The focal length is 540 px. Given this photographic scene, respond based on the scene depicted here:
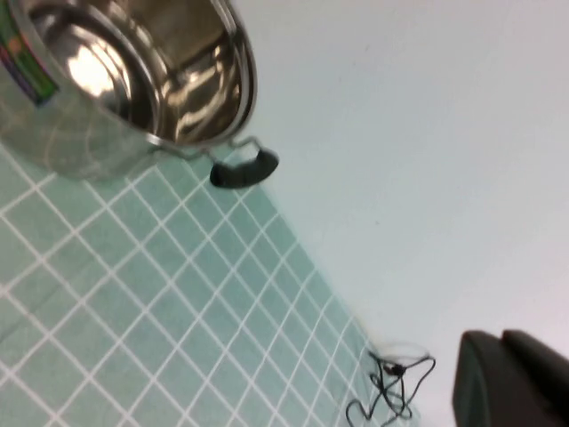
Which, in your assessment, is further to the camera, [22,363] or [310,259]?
[310,259]

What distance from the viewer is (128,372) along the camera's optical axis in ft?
1.512

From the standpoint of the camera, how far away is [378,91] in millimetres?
545

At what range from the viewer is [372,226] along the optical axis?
649 millimetres

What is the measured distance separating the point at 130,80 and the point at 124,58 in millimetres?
21

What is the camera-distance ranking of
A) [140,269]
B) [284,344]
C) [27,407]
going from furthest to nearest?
1. [284,344]
2. [140,269]
3. [27,407]

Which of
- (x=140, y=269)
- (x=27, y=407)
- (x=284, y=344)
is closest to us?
(x=27, y=407)

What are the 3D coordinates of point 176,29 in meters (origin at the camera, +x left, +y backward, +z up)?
(0.100, -0.510, 0.183)

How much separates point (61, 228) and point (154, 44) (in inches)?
7.76

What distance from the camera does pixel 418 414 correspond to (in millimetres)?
826

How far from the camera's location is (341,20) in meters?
0.519

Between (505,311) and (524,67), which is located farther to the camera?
(505,311)

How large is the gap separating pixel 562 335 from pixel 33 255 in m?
0.573

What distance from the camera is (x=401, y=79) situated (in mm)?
529

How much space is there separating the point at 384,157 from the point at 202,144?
0.786 feet

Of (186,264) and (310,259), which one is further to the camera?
(310,259)

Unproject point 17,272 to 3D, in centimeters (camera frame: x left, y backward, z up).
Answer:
(19.9, -40.9, -3.6)

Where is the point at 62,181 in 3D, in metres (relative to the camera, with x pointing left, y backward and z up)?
(0.186, -0.459, 0.037)

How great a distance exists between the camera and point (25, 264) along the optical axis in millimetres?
415

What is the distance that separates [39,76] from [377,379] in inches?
23.43

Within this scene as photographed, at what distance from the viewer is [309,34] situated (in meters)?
0.539

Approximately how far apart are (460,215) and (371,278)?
156 millimetres

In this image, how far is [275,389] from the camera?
0.598 meters
